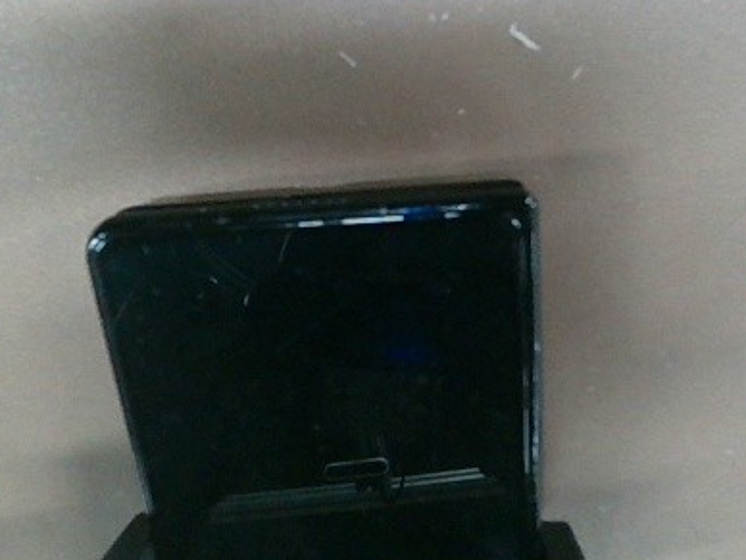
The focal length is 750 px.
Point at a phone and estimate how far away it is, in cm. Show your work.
Position in the image: (323, 351)
Opposite edges: (138, 462), (536, 456)
Apparent span = sqrt((536 - 138)^2 + (462 - 456)^2) = 398 px
Real span ≈ 6.8 cm
Depth = focal length * real span / apparent span = 750 * 6.8 / 398 = 12.8 cm
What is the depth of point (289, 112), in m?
0.126
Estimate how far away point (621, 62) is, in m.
0.123
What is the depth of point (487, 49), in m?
0.122
